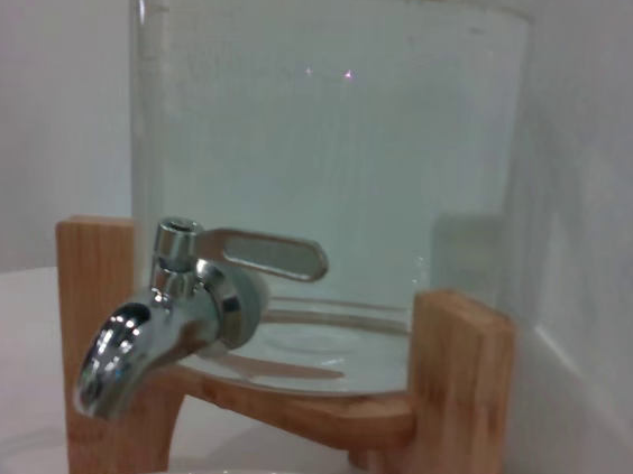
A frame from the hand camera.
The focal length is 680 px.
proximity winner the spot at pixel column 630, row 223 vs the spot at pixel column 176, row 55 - The spot at pixel column 176, row 55
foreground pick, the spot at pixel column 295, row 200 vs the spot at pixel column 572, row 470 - The spot at pixel column 295, row 200
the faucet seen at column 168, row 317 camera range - 0.205 meters
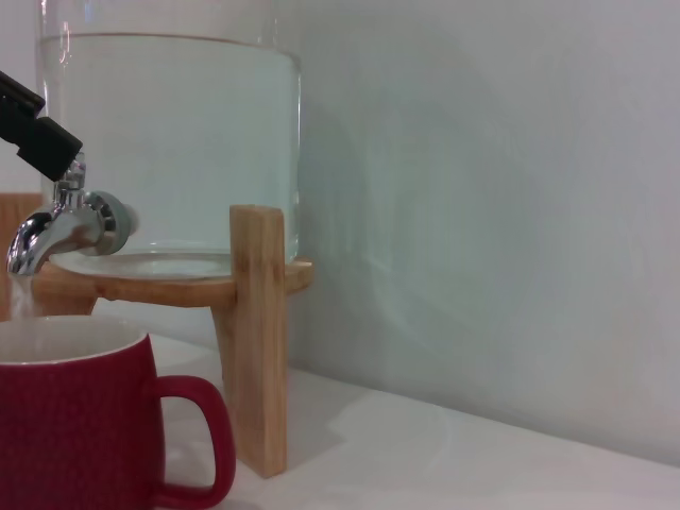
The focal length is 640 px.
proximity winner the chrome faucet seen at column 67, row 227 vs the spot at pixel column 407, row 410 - The chrome faucet seen at column 67, row 227
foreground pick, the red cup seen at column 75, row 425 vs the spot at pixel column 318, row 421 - The red cup seen at column 75, row 425
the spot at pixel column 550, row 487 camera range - 0.351 meters
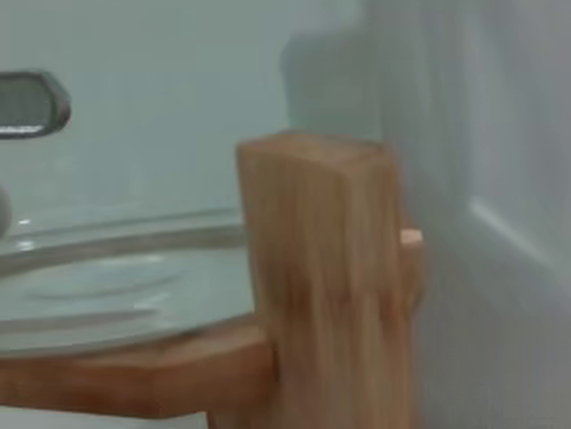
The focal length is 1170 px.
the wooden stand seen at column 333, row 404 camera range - 0.236 meters
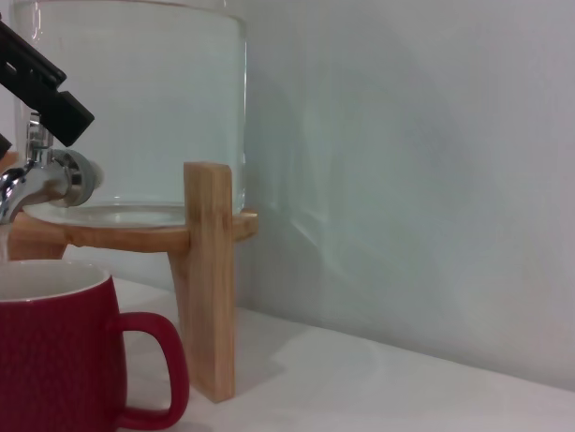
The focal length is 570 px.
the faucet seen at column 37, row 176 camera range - 0.311 meters
